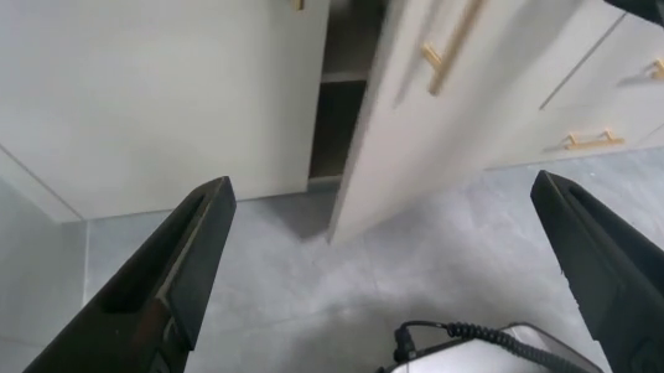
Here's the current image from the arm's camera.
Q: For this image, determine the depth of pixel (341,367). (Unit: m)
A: 0.756
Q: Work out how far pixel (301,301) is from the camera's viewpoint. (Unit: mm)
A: 808
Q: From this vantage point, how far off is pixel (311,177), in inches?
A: 30.5
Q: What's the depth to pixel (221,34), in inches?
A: 16.7
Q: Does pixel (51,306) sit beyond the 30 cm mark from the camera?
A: Yep.
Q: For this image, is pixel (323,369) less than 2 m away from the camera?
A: Yep.
